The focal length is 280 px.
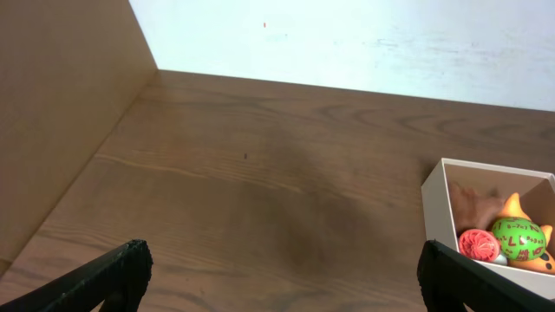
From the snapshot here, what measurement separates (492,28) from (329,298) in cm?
63.8

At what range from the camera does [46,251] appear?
52.9cm

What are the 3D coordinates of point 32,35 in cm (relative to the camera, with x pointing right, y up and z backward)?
(-43.9, 21.5, -49.5)

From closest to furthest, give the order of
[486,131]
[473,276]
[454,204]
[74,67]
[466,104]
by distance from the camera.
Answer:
[473,276] → [454,204] → [74,67] → [486,131] → [466,104]

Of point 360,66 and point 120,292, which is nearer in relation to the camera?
point 120,292

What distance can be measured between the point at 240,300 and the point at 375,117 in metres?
0.523

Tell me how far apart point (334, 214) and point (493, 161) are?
39.0 centimetres

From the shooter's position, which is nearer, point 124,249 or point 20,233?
point 124,249

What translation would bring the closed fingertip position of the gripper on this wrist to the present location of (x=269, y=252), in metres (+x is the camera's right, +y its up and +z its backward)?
(-0.018, -0.143, -0.421)

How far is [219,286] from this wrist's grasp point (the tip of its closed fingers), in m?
0.445

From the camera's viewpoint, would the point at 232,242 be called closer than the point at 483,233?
No

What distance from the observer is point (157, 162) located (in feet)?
2.137

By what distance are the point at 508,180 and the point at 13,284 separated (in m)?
0.914

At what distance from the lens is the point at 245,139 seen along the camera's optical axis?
0.686 metres

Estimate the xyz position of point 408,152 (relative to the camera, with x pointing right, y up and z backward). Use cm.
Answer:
(29.8, 1.0, -64.7)

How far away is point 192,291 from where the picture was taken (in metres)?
0.480

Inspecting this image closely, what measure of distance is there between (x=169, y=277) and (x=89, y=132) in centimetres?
40.0

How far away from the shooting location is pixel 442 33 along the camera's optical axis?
619 millimetres

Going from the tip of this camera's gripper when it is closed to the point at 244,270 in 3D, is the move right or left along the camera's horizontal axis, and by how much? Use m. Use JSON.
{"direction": "left", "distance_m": 0.062}

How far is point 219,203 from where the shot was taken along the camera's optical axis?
583 millimetres

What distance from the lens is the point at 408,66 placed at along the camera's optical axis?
2.285 ft

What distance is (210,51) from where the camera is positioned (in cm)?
78.7

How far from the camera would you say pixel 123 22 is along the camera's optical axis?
0.707 m

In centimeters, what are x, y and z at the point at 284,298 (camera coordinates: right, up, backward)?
(0.7, -23.8, -46.9)

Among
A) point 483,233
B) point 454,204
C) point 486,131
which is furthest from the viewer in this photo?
point 486,131

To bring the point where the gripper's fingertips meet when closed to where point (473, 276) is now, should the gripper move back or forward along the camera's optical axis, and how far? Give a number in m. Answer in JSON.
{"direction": "back", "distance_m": 0.027}

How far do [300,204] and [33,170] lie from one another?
52.1 cm
